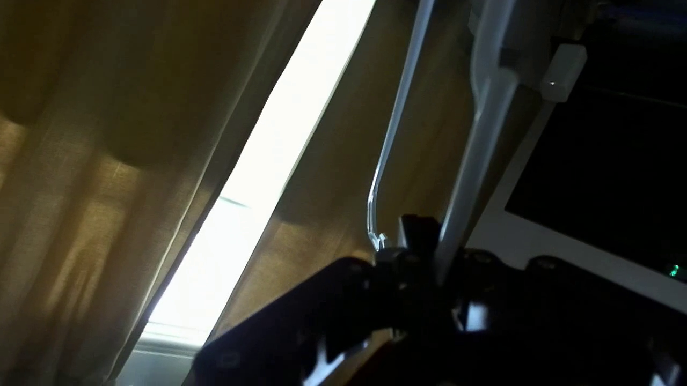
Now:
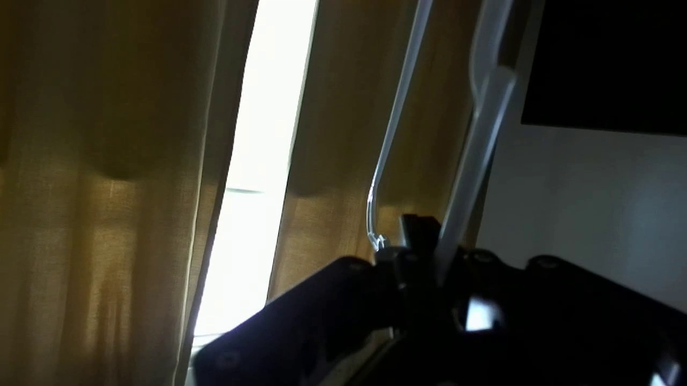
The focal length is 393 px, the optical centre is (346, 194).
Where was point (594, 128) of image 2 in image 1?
[567, 234]
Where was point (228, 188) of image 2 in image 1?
[221, 197]
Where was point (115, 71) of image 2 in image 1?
[154, 71]
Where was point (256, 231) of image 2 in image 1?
[234, 242]
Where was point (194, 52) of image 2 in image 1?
[227, 74]
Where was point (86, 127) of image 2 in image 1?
[113, 113]
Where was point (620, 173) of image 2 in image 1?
hidden
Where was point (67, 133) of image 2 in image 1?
[95, 114]
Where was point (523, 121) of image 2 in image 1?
[506, 208]
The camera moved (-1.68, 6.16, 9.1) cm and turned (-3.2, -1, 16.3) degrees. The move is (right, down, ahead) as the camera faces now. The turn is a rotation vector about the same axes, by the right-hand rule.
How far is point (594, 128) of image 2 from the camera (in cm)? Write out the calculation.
Same point in image 1: (567, 234)
Lens distortion: small
With the camera's turn undone = (567, 234) rotated by (3.2, 1, -16.3) degrees = (575, 147)
Disparity in x = 575 - 594 = -19 px
Pixels from centre = 575 - 346 = 229 px
Depth = (focal length * move right - pixels from centre * move ahead) / disparity = (393 * (-1.68) - 229 * 9.1) / (-19) = (-660.24 - 2083.9) / (-19) = -2744.14 / (-19) = 144.4 cm
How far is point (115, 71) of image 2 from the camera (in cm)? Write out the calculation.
Same point in image 1: (154, 71)
Lens distortion: small
With the camera's turn undone = (154, 71) rotated by (3.2, 1, -16.3) degrees = (130, 107)
Disparity in y = 107 - 71 = 36 px
Pixels from centre = 107 - 194 = -87 px
Depth = (focal length * move down - pixels from centre * move ahead) / disparity = (393 * 6.16 - (-87) * 9.1) / 36 = (2420.88 - (-791.7)) / 36 = 3212.58 / 36 = 89.2 cm
